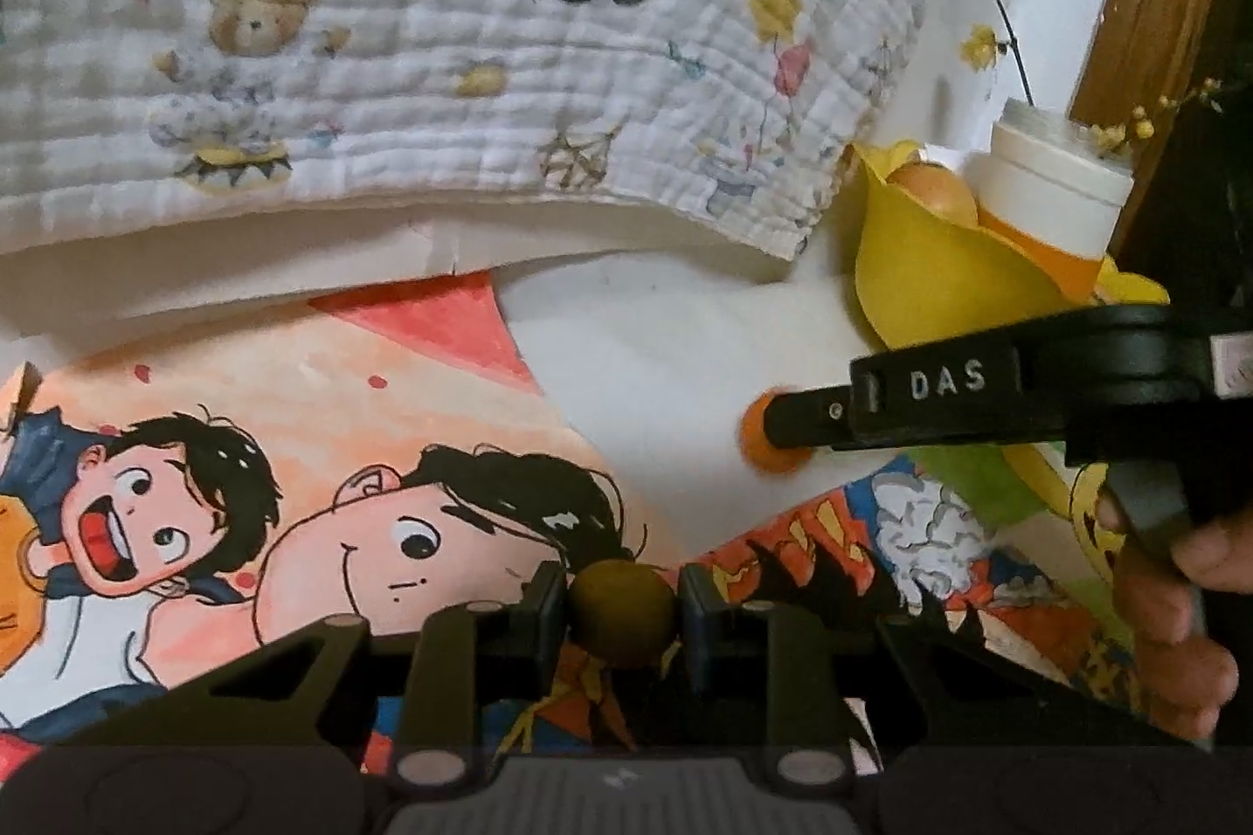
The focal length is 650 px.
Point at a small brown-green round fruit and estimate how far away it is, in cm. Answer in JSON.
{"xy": [622, 607], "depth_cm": 13.6}
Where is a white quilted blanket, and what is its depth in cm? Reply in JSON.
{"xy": [170, 19], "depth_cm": 11.7}
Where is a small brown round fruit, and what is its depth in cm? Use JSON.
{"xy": [932, 185], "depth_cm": 29.3}
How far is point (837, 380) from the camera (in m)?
0.32
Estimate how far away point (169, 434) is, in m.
0.19
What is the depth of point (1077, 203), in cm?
25.0
